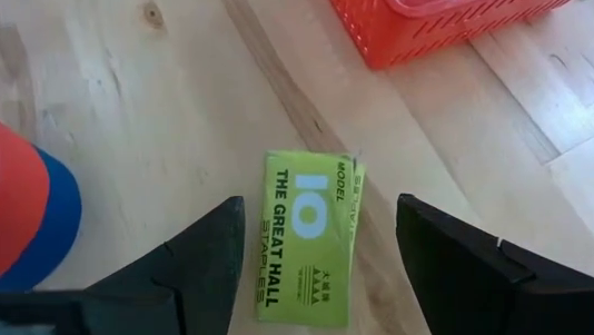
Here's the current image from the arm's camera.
**Question:** Please tell me the depth of the spot at pixel column 407, row 71 as seen from the camera. Tell me briefly.
**Answer:** Around 7.2 inches.

**Question:** Please tell me the depth of the spot at pixel column 197, row 85 as seen from the camera. Tell me briefly.
**Answer:** Around 6.7 inches.

**Question:** Please tell me the depth of the spot at pixel column 71, row 181 as seen from the camera. Tell me briefly.
**Answer:** Around 5.7 inches.

**Question:** Please tell me the depth of the spot at pixel column 573, row 9 as seen from the camera. Tell me briefly.
**Answer:** Around 8.2 inches.

